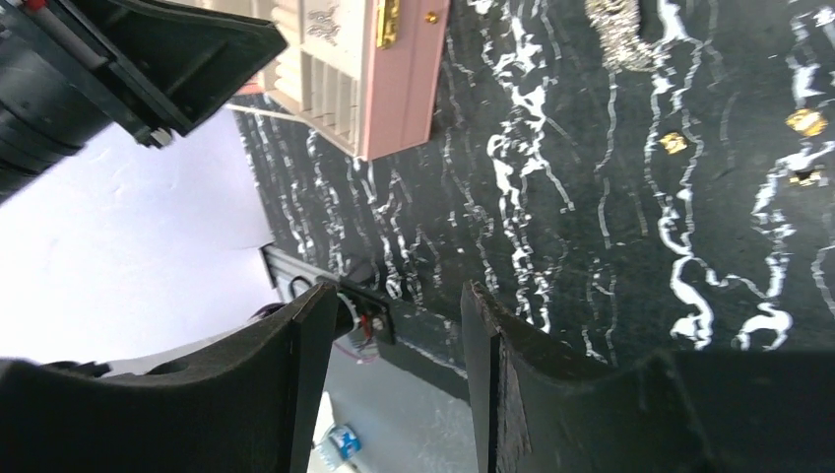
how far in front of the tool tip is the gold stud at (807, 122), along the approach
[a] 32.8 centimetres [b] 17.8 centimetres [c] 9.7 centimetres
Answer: [c] 9.7 centimetres
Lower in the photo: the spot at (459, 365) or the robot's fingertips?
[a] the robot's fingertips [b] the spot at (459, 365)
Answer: [b] the spot at (459, 365)
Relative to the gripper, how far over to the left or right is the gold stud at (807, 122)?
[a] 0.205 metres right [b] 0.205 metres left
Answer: [a] 0.205 metres right
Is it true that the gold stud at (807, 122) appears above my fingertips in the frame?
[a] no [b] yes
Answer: [b] yes
